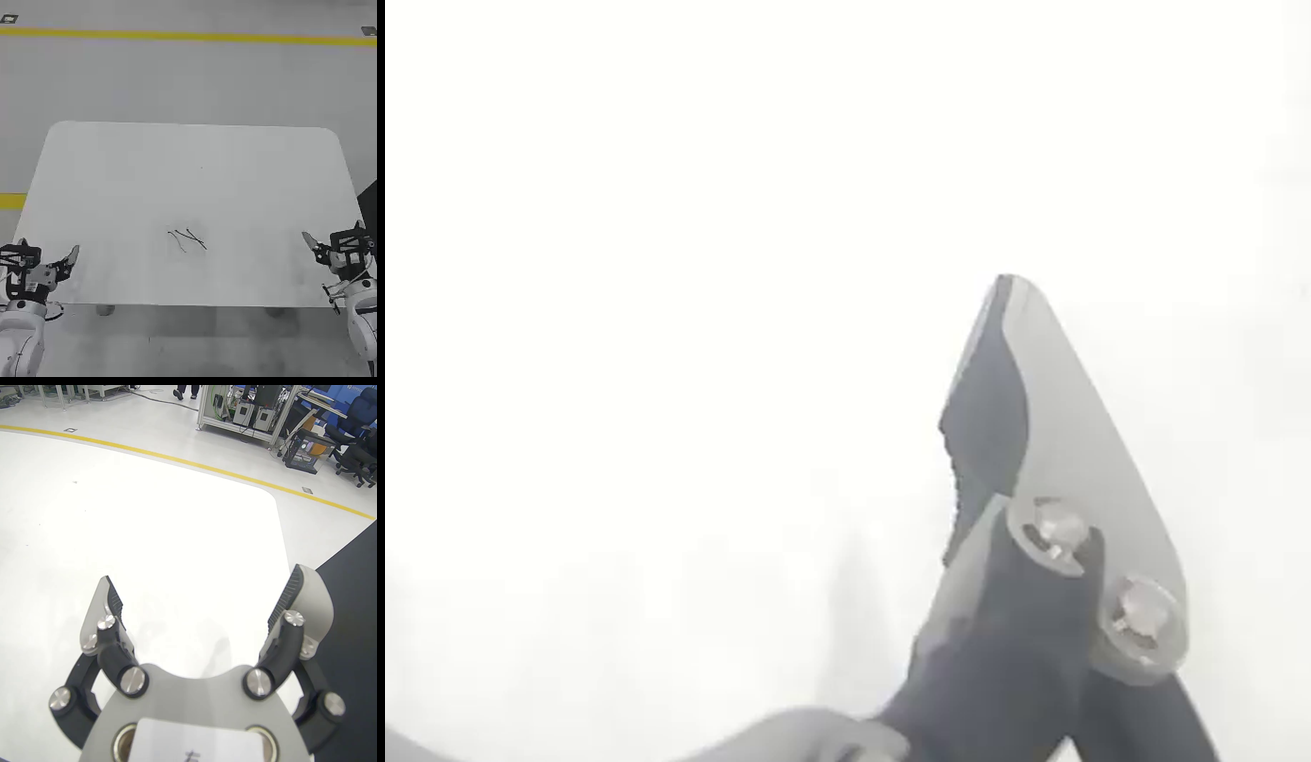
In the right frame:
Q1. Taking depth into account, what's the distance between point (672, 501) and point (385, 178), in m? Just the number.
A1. 0.147

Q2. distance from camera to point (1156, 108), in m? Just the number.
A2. 0.295

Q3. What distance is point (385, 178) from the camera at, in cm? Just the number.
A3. 24.6

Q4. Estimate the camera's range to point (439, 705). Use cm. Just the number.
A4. 18.8

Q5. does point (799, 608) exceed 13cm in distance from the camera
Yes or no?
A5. yes

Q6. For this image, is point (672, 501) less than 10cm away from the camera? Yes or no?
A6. no

